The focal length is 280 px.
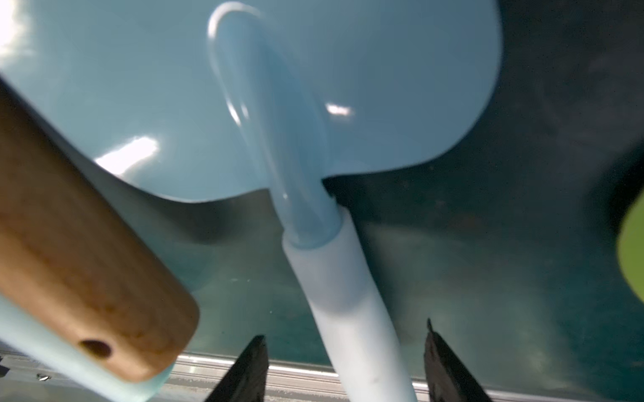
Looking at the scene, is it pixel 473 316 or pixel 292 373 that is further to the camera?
pixel 292 373

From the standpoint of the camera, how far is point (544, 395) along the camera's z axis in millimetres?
170

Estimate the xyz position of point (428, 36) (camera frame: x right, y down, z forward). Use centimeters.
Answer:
(1.7, -2.5, 4.5)

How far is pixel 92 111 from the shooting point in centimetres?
5.8

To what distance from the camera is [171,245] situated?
0.326 ft

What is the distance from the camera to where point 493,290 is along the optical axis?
0.314 feet

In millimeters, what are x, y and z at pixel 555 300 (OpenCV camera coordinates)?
(83, 33, 95)

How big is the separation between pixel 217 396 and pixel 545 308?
0.369ft

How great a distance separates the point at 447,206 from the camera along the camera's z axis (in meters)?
0.07

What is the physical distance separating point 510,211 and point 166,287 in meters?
0.09

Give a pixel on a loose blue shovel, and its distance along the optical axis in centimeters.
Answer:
(287, 67), 5.1 centimeters

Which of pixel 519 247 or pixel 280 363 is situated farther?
pixel 280 363

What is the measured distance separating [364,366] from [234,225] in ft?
0.18

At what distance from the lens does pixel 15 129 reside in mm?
52

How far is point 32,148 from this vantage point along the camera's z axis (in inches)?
2.07

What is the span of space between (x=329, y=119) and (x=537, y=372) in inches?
6.90

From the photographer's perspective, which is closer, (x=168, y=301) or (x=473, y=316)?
(x=168, y=301)

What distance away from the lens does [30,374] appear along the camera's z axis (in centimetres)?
26.1
